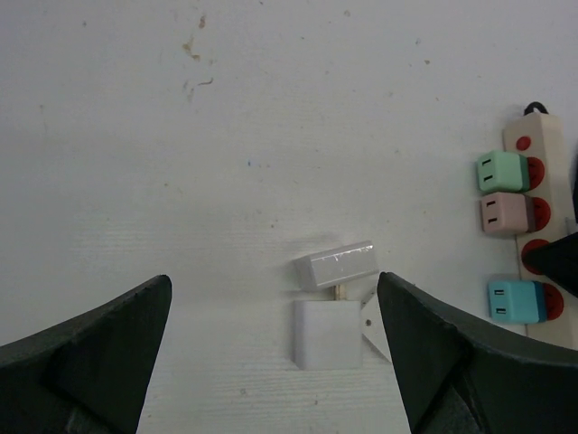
(1) Relative to the mint-green block-shaped plug located at (x=502, y=171), which way, right or left in the camera view, is the gripper's sideways misalignment?
Solution: left
(2) For someone facing the lens head-on, which arm, left or right, could reach the mint-green block-shaped plug located at (x=502, y=171) without crossing their body?
Solution: left
(3) If y increases upward from the bottom of the image, is the y of the mint-green block-shaped plug located at (x=502, y=171) minus the y of the white adapter located at (x=328, y=268) negative or positive?
Solution: positive
(4) Turn the image a quarter turn anticlockwise: which of the white adapter located at (x=328, y=268) or the mint-green block-shaped plug located at (x=502, y=171) is then nearer the right-hand edge?
Solution: the white adapter
